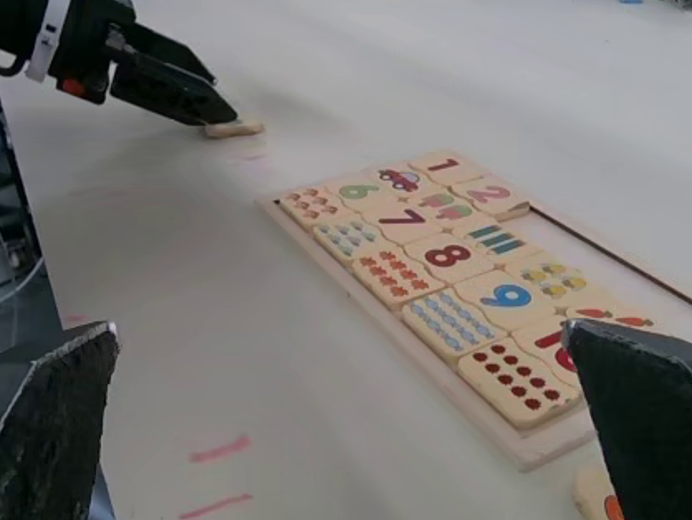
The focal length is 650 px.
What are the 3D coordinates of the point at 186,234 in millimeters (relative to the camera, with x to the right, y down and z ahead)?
(-80, -13, 321)

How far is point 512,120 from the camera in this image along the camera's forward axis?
462 mm

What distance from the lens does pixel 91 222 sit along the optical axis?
0.327 meters

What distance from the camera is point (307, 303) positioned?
27.5cm

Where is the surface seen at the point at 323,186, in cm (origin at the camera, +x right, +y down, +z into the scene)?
(-1.3, -3.9, 35.7)

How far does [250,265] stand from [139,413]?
0.099 m

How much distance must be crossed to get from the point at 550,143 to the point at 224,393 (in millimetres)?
293

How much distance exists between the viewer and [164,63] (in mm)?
397

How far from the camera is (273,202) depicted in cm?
34.4

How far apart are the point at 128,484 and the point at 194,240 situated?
145mm

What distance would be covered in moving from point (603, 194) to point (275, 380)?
0.230m

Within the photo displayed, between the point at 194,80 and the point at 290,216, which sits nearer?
the point at 290,216

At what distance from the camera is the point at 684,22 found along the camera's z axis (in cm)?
72.0

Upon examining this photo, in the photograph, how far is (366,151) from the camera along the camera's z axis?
41.2 cm

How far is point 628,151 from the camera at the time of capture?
16.66 inches

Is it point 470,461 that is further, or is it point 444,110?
point 444,110

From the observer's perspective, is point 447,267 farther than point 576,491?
Yes

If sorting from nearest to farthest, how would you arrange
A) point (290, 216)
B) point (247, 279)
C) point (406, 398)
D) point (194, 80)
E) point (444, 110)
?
point (406, 398) < point (247, 279) < point (290, 216) < point (194, 80) < point (444, 110)

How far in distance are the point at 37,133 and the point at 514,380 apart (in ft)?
1.138

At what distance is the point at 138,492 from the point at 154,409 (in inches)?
1.37

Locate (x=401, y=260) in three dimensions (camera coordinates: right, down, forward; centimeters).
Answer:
(2.4, 0.1, 29.5)

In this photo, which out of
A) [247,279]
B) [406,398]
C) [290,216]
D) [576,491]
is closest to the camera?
[576,491]

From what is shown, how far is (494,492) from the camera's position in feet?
0.648
